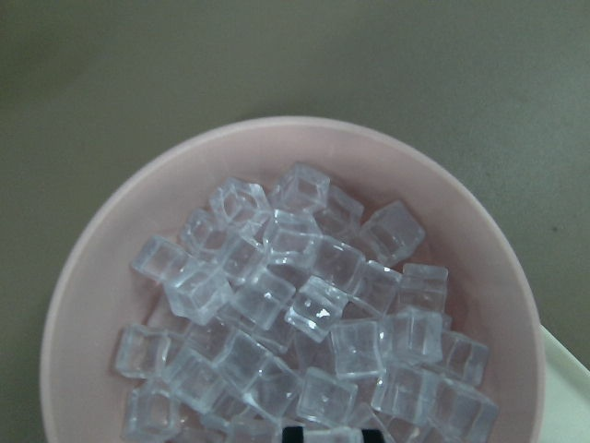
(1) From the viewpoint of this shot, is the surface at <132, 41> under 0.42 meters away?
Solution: Yes.
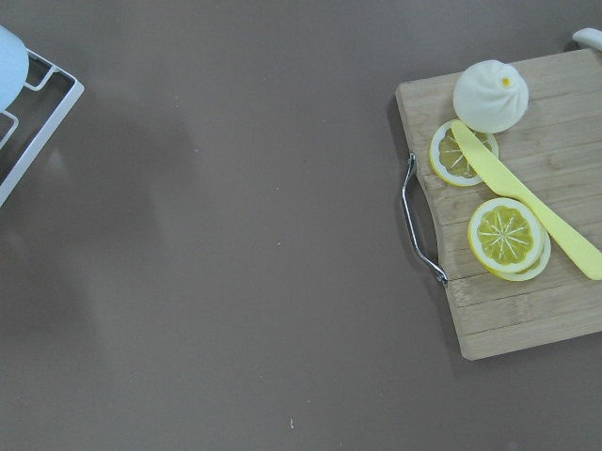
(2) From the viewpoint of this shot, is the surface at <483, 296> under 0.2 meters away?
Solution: No.
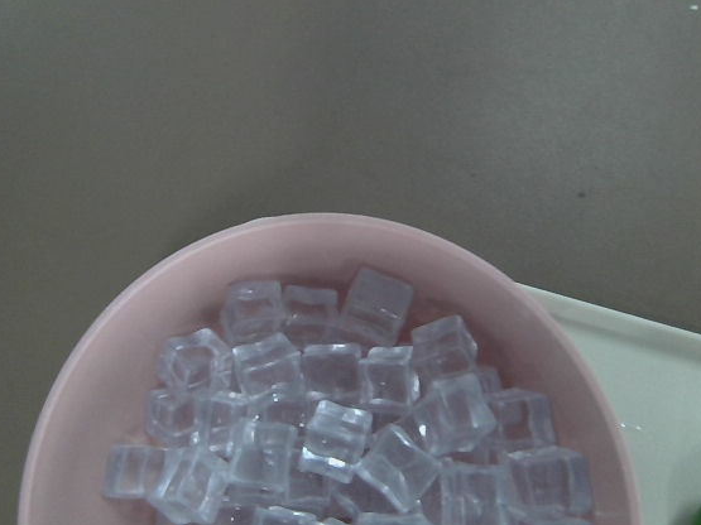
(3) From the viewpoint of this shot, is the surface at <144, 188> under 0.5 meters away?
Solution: Yes.
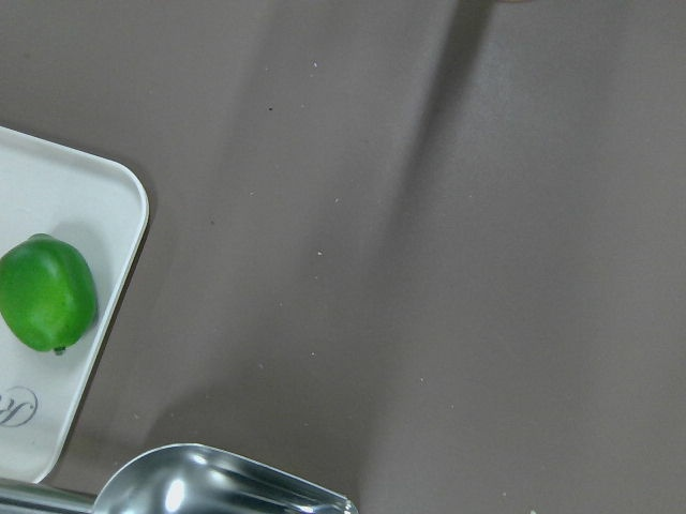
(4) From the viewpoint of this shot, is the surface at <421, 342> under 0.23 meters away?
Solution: No.
